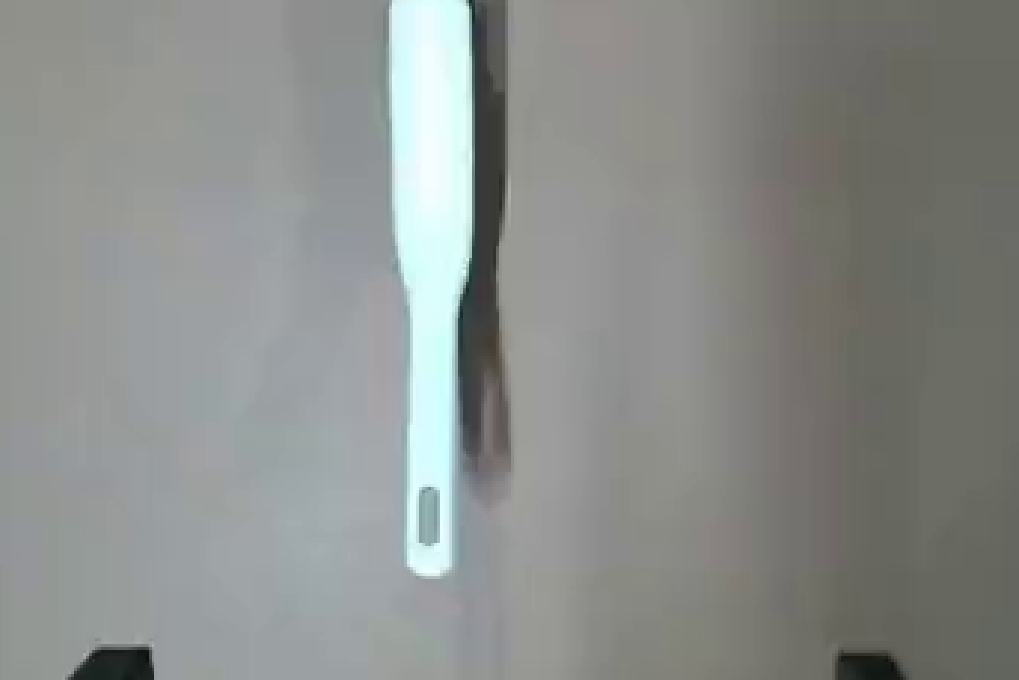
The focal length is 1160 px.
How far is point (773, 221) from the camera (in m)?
0.596
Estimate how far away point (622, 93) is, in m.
0.590
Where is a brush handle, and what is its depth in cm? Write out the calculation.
Position in the image: (435, 313)
Edges: (429, 577), (437, 298)
Span in pixels = √((437 − 429)² + (577 − 298)²) = 279 px
True span ≈ 13.2 cm
Distance = focal length × true span ÷ span in pixels = 1160 × 13.2 ÷ 279 = 54.9 cm
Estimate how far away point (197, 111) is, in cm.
59.8
